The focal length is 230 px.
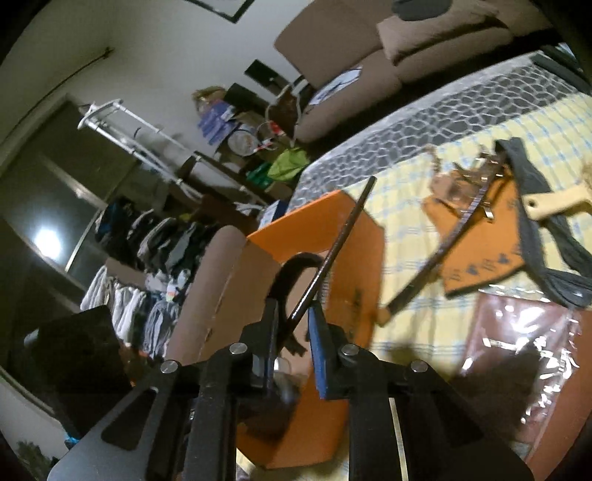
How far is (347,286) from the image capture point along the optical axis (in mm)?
206

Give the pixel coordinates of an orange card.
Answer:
[488, 237]

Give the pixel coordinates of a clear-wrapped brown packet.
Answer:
[518,344]

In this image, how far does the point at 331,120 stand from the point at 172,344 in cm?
116.9

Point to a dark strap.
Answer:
(529, 240)

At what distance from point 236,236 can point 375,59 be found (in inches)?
44.66

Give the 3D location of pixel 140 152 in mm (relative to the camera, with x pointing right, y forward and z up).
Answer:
(-845, 998, 521)

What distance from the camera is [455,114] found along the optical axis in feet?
0.88

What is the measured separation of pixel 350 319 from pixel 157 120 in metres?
2.14

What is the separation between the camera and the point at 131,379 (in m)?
0.13

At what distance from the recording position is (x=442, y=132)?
0.927ft

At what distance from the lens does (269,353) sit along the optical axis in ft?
0.26

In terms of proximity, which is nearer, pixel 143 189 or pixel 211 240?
pixel 211 240

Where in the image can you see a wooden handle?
(555,202)

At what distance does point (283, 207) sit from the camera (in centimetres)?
108.7

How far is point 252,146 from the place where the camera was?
62.24 inches

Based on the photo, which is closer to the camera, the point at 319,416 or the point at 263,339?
the point at 263,339

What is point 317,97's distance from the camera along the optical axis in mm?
1061

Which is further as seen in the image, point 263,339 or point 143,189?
point 143,189

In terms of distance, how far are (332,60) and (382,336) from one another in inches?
60.69

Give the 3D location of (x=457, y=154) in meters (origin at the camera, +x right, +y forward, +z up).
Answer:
(0.237, 0.241, 0.129)
